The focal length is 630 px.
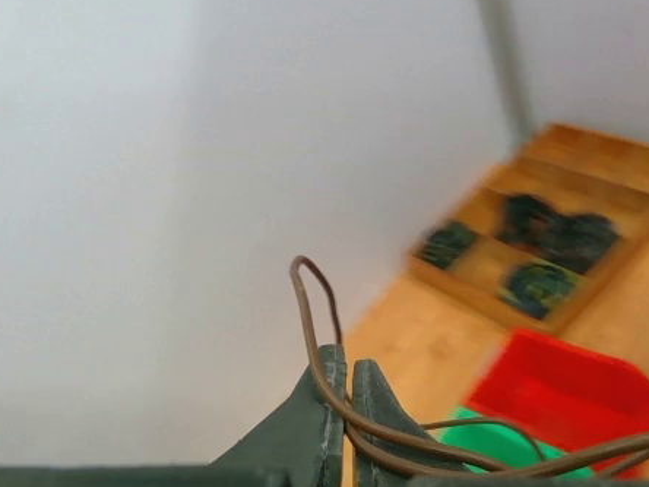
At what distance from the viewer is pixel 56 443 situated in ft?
2.220

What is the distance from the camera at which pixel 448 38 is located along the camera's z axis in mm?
942

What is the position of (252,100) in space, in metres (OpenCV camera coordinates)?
(-0.082, -0.163, 0.744)

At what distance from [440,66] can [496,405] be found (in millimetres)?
506

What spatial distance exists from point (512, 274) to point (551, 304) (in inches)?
2.69

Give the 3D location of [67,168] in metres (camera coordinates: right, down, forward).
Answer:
(-0.246, -0.071, 0.623)

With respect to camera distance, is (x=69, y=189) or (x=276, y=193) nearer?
(x=69, y=189)

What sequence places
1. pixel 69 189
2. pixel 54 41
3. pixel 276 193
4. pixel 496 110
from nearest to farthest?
1. pixel 54 41
2. pixel 69 189
3. pixel 276 193
4. pixel 496 110

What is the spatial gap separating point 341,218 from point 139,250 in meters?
0.297

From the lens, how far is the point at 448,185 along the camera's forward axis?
102.6 centimetres

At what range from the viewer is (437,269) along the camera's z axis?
2.877ft

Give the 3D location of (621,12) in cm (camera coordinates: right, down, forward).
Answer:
(39.0, -30.2, 82.7)

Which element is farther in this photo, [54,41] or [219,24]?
[219,24]

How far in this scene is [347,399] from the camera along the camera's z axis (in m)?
0.110

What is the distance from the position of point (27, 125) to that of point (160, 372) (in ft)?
1.024

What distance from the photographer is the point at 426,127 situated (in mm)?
957

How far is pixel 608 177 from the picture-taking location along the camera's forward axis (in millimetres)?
877

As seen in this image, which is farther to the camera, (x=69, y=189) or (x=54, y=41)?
(x=69, y=189)

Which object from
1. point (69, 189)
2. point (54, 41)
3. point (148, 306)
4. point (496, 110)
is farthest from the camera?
point (496, 110)

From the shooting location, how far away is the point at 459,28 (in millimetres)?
954

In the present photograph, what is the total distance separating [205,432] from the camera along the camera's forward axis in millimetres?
812

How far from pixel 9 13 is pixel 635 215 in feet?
2.437

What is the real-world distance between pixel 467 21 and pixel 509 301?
0.446 meters
